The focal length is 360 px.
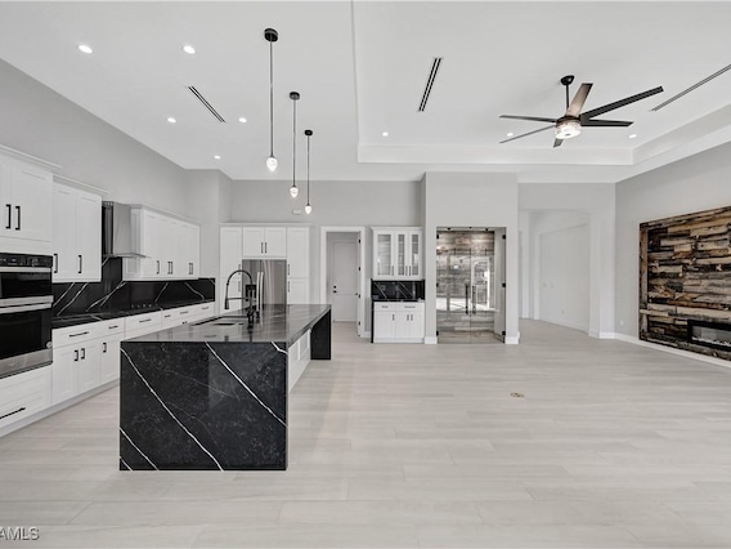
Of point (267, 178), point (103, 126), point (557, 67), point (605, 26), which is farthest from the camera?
point (267, 178)

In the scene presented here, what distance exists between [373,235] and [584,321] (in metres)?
5.54

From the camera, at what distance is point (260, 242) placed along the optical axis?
7091 millimetres

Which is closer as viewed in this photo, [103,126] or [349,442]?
[349,442]

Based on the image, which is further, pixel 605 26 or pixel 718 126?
pixel 718 126

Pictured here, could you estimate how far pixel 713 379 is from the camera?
4.63 meters

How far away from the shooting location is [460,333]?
23.4ft

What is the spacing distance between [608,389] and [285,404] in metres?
3.81

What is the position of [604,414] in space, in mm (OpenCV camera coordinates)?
(2265, 1325, 3433)

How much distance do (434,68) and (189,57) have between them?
8.13 feet

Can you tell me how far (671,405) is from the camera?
369 cm

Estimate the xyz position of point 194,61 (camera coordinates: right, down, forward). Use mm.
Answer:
(-1595, -1992, 3340)

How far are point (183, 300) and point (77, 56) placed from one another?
13.2 feet

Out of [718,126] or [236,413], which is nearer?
[236,413]

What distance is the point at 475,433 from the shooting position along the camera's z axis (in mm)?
2989

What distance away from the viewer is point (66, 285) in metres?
4.17

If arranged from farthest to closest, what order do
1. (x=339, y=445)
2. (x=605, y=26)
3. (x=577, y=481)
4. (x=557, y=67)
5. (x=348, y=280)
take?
1. (x=348, y=280)
2. (x=557, y=67)
3. (x=605, y=26)
4. (x=339, y=445)
5. (x=577, y=481)

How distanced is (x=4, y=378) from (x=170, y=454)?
161 cm

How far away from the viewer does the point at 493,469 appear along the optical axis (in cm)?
243

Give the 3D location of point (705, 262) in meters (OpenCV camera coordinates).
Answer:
(5.19, -0.19, 5.54)

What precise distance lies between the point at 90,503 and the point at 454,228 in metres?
6.38

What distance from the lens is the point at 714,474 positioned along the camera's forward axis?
2.40 metres

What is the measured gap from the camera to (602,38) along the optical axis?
135 inches
